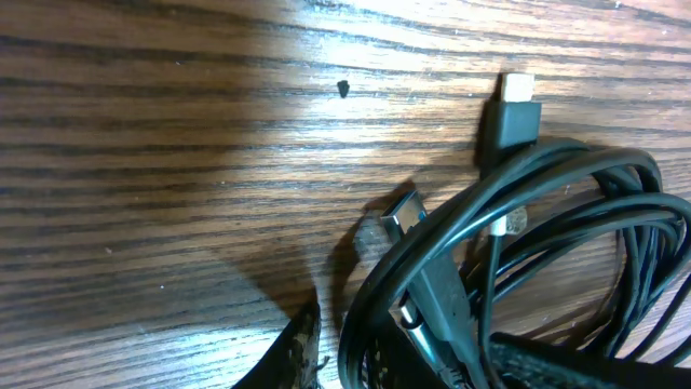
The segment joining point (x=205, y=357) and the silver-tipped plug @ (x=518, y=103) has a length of 10 cm.
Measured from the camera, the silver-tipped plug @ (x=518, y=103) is 8 cm away.
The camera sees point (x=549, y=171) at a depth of 8 cm.
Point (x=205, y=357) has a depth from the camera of 9 cm.
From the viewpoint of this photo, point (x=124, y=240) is 7 cm away.
